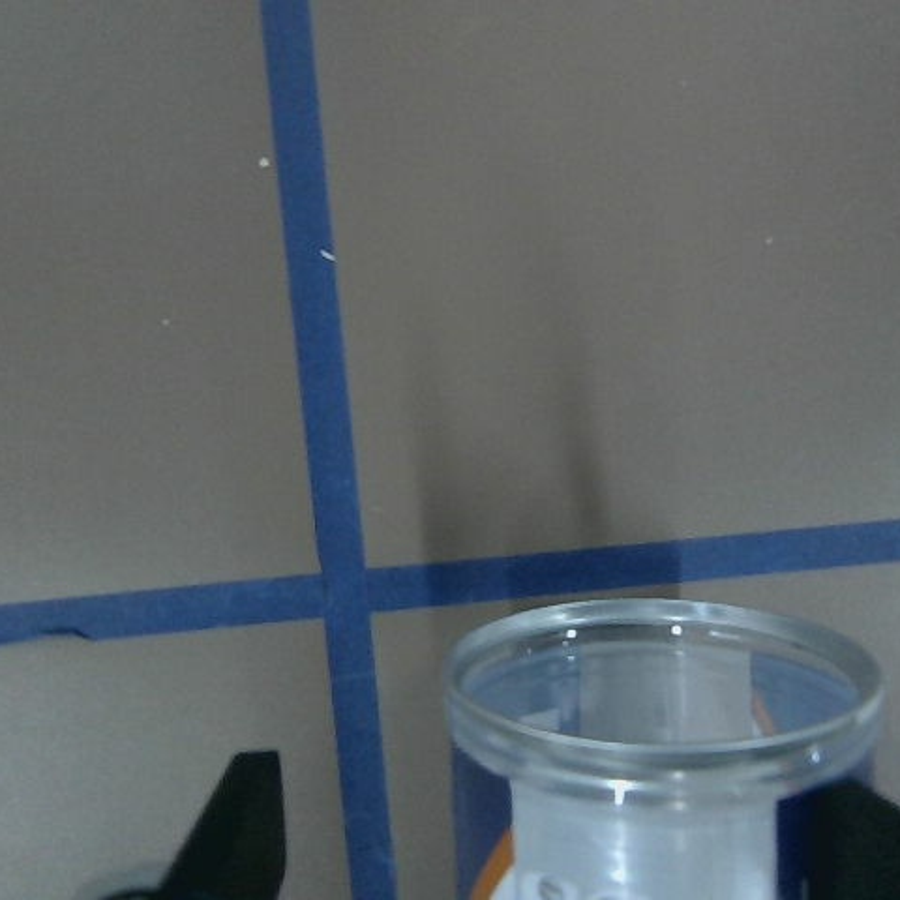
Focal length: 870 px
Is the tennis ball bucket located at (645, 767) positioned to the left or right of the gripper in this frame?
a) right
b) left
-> a) right
